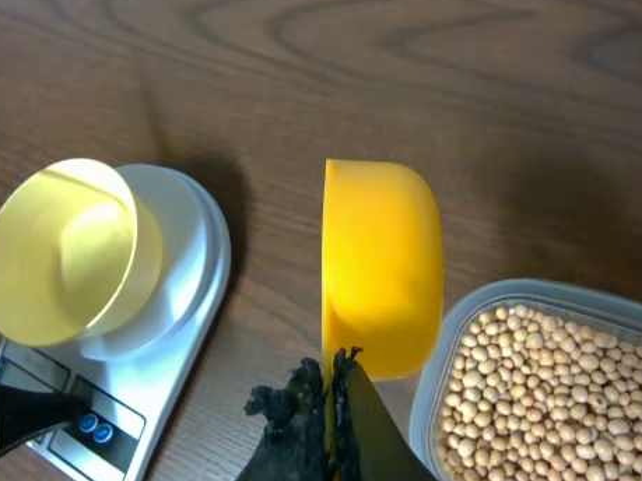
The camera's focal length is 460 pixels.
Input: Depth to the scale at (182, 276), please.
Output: 29.6 cm.
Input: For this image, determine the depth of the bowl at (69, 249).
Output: 32.3 cm.
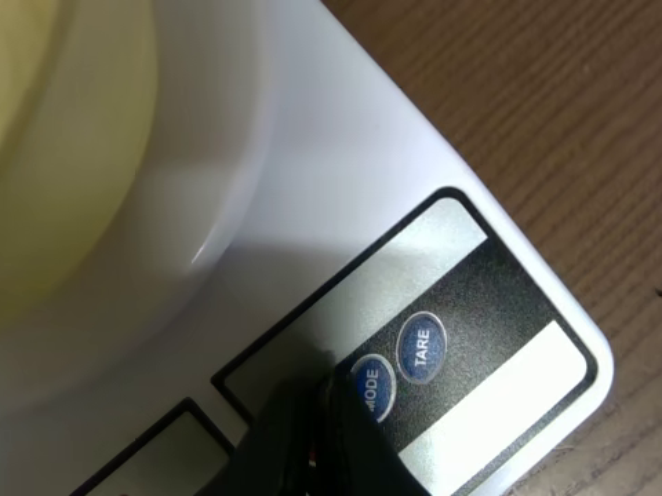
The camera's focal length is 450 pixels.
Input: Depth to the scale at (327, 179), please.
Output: 9.7 cm.
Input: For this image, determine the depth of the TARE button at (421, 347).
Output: 9.7 cm.
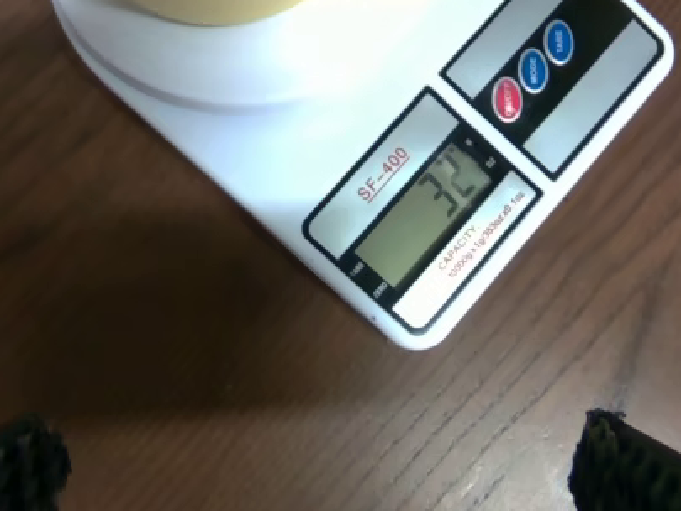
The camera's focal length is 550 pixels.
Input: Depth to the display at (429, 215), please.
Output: 18.8 cm.
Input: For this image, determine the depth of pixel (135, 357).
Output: 19.6 cm.
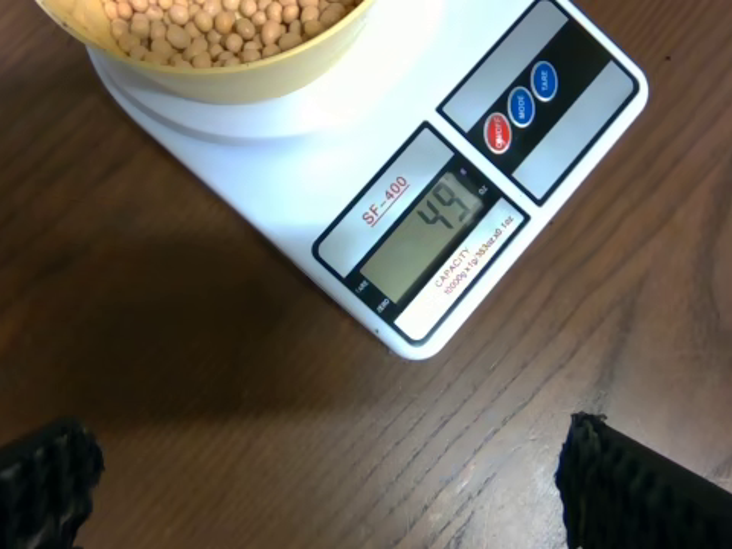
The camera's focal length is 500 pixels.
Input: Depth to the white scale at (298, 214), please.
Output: 17.7 cm.
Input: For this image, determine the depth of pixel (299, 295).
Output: 18.8 cm.
